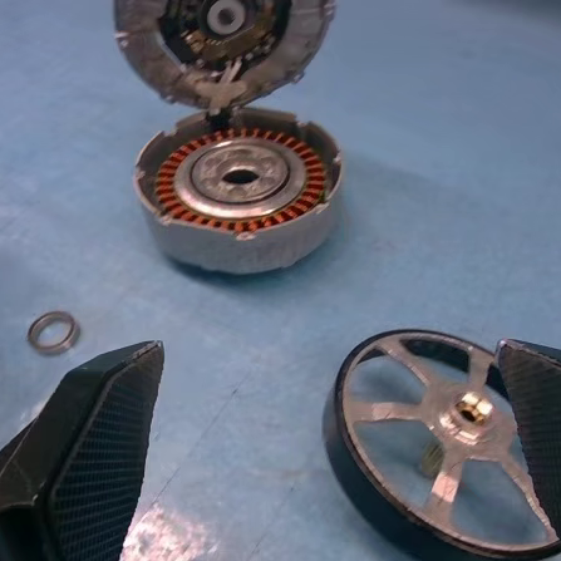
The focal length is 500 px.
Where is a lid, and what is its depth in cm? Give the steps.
Location: (212, 55)
Edge pixels: (126, 56), (313, 56)
Size in the image = 313 − 126 = 187 px
Physical size ≈ 8.2 cm
Depth = focal length × physical size ÷ size in the image = 500 × 8.2 ÷ 187 = 21.9 cm
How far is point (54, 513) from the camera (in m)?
0.06
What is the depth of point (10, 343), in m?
0.21
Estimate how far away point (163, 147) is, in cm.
23.9
